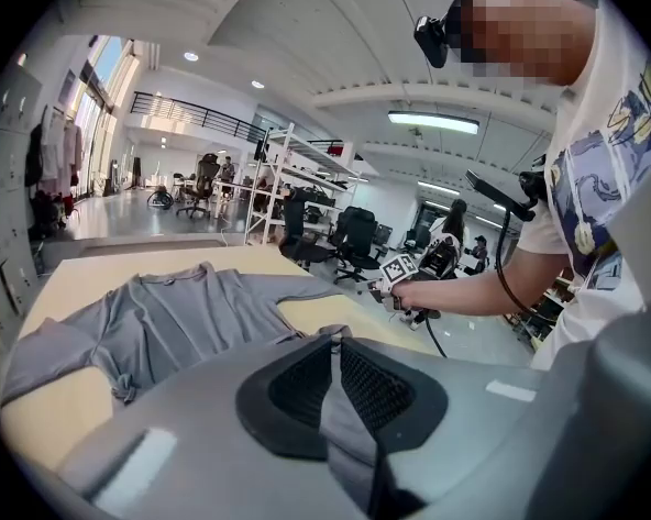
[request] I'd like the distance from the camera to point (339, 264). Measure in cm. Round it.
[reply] 327 cm
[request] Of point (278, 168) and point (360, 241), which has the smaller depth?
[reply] Point (278, 168)
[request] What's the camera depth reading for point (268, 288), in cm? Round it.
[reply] 55 cm
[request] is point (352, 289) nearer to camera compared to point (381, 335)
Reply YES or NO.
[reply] NO
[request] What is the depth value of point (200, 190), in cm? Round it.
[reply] 253 cm
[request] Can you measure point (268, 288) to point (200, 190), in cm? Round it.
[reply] 320 cm
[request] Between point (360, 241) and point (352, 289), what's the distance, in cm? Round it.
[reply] 77 cm
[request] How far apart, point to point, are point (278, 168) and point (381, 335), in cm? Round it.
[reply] 222 cm
